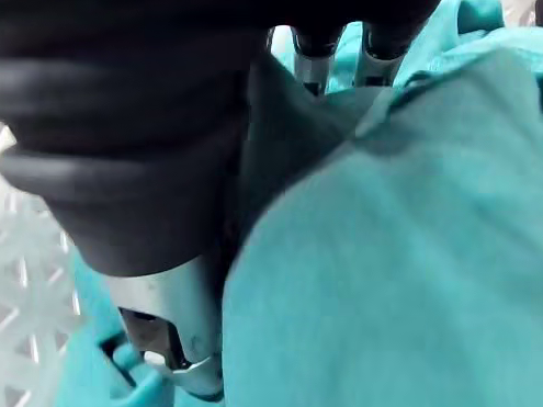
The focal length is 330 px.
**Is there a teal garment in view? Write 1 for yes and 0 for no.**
1

